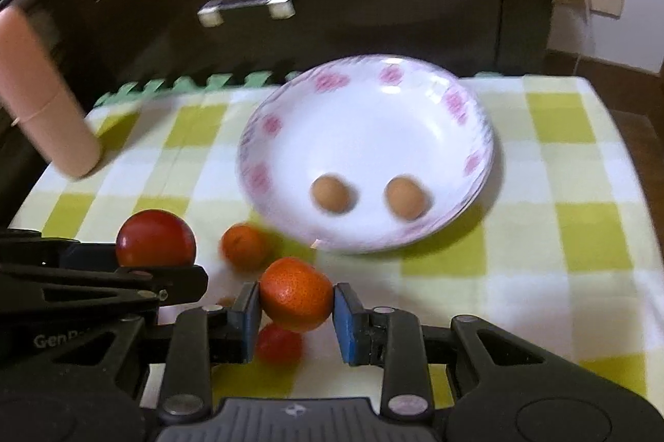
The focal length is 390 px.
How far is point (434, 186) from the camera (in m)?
0.254
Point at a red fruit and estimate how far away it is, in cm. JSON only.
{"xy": [152, 238], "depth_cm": 18.5}
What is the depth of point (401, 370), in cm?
6.8
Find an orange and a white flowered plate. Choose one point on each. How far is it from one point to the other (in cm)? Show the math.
Orange: pixel (295, 294), depth ~ 13.6 cm
White flowered plate: pixel (367, 120), depth ~ 30.8 cm
Offset across the image ~ 11.7 cm
Depth offset = 30.8 - 13.6 = 17.2 cm
Straight-line distance = sqrt(offset across the image**2 + depth offset**2) = sqrt(11.7**2 + 17.2**2) = 20.8 cm
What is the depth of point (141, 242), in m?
0.183
